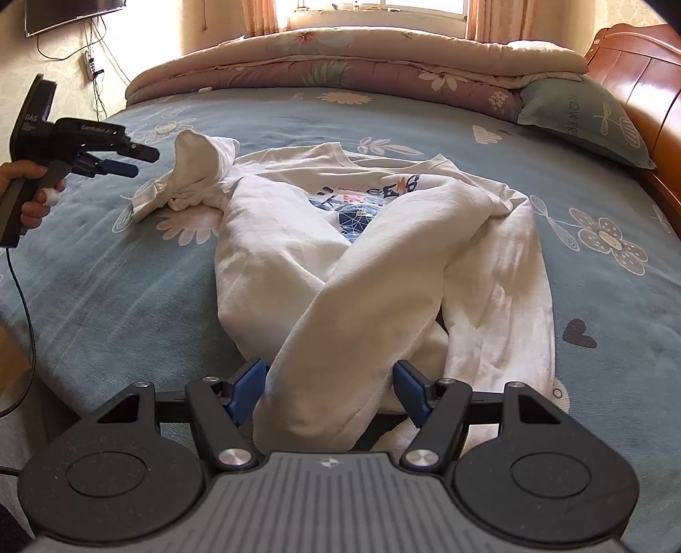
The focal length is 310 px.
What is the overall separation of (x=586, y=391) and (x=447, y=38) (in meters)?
0.974

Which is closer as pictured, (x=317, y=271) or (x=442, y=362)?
(x=442, y=362)

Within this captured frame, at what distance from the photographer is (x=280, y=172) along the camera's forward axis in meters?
0.405

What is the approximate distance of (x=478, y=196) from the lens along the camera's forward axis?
278 millimetres

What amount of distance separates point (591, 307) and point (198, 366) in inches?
14.96

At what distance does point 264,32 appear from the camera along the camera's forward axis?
1858 mm

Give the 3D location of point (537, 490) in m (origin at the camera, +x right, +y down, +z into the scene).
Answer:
(0.039, 0.037, 0.041)

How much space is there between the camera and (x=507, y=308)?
0.235m

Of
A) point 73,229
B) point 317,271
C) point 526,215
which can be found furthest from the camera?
point 73,229

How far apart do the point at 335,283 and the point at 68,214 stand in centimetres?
53.4

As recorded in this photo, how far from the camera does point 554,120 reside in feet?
1.854

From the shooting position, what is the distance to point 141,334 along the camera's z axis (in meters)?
0.244

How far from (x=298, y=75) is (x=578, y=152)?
0.883m

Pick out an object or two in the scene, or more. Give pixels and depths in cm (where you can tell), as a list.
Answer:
- blue pillow (583, 115)
- white sweatshirt (273, 255): 20.2 cm
- blue flowered sheet (128, 277): 29.2 cm
- wooden headboard (639, 72)
- folded pink quilt (341, 64): 80.8 cm
- cable (30, 325)

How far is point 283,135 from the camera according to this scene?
21.48 inches

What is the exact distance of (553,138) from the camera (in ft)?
2.105

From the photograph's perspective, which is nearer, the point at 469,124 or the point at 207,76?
the point at 469,124

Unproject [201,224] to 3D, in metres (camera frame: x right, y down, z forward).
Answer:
(-0.152, -0.081, 0.348)
